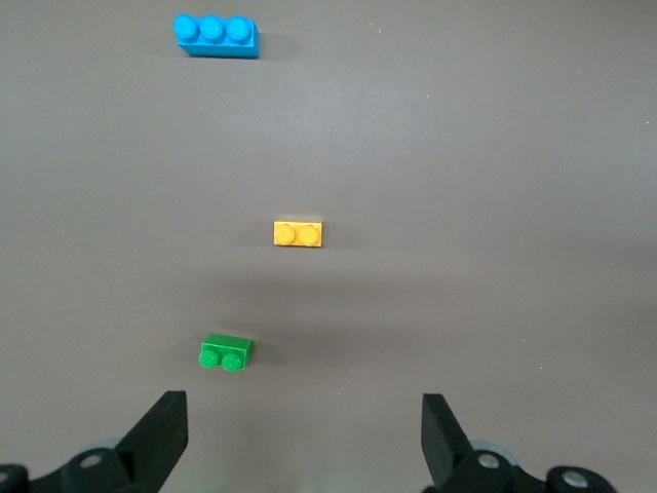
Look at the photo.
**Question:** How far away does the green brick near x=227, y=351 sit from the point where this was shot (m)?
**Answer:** About 0.540 m.

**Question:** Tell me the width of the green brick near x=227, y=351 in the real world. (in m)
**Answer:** About 0.062 m.

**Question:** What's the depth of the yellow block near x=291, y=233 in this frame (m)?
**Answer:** About 0.522 m.

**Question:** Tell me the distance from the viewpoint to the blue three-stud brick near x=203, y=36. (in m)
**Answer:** About 0.464 m.

